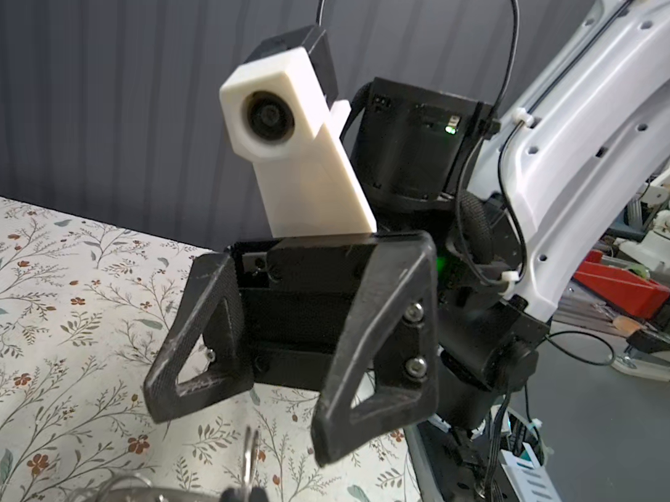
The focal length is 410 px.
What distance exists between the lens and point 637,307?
36.68 inches

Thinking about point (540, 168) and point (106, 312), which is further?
point (106, 312)

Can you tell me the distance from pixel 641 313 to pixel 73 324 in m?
1.00

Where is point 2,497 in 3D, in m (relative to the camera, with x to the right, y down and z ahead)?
(-0.229, 0.161, 0.237)

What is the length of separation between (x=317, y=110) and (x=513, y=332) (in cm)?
29.1

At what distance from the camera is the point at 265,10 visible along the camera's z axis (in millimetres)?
581

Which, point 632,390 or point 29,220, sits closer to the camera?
point 29,220

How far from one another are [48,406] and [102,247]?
29.0 centimetres

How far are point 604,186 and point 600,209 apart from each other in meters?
0.02

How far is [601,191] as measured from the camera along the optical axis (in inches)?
14.87

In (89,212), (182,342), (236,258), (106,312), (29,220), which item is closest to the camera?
(182,342)

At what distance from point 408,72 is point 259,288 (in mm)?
517

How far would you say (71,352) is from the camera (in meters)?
0.37

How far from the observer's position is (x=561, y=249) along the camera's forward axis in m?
0.39

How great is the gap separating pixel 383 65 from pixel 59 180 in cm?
54.2

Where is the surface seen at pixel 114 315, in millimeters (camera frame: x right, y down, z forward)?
(-254, 70, 436)

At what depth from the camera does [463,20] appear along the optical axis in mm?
623

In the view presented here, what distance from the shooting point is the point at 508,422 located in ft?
1.66

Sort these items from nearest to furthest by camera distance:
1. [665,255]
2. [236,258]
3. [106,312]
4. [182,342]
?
[182,342]
[236,258]
[106,312]
[665,255]

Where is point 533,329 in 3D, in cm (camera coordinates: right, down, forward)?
(15.8, 6.3, 39.0)

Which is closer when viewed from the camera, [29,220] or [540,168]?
[540,168]

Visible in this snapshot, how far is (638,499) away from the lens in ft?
1.56

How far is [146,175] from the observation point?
0.65m
